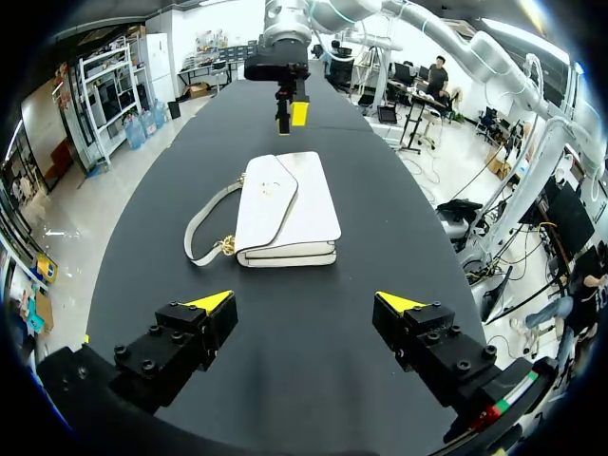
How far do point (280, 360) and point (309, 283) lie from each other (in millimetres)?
111

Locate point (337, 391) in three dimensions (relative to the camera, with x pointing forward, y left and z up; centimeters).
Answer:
(17.4, -4.0, -19.4)

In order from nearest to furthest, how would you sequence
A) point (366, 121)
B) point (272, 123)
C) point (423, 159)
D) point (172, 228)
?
point (172, 228) → point (272, 123) → point (366, 121) → point (423, 159)

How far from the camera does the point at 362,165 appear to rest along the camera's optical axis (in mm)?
455

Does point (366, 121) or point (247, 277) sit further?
point (366, 121)

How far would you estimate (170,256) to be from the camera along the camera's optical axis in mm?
273

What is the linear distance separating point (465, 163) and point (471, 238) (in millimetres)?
2207

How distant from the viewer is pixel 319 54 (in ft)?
12.126

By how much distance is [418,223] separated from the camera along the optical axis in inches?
13.64

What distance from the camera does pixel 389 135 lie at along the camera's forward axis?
1881 mm

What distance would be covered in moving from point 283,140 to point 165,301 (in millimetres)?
472

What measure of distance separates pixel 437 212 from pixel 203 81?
583.0 cm

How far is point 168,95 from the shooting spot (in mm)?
3120

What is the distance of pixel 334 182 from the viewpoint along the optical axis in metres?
0.403

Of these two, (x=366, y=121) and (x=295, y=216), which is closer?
(x=295, y=216)

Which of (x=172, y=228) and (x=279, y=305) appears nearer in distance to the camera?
(x=279, y=305)

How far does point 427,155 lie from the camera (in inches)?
84.93

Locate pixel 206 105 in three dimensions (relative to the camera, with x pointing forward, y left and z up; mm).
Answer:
(772, 476, 589)

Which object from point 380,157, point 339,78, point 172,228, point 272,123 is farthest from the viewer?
point 339,78

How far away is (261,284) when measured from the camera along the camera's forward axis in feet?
0.854

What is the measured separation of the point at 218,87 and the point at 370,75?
3744mm

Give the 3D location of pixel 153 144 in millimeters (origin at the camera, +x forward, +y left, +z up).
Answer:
(2217, 2264, 1225)

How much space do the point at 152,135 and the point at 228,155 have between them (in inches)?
131.52
